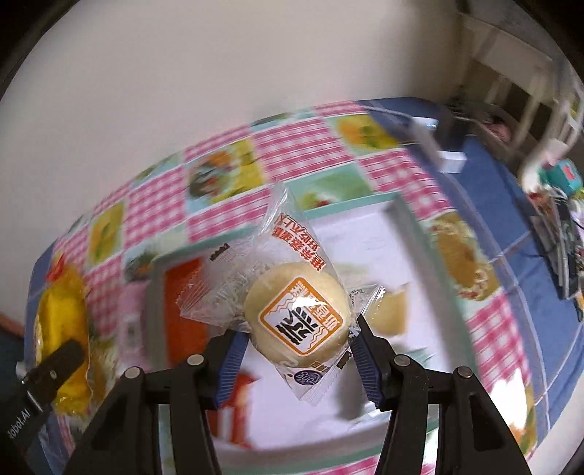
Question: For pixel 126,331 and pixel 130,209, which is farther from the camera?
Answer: pixel 130,209

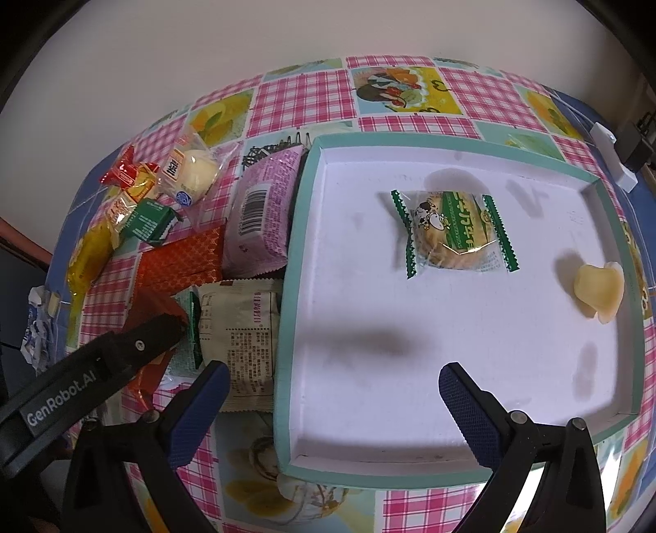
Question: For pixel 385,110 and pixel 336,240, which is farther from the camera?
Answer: pixel 385,110

